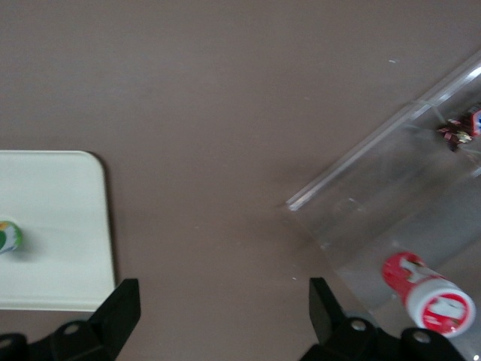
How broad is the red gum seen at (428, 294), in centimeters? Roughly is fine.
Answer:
5 cm.
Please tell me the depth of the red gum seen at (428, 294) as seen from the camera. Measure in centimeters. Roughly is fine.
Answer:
28 cm.
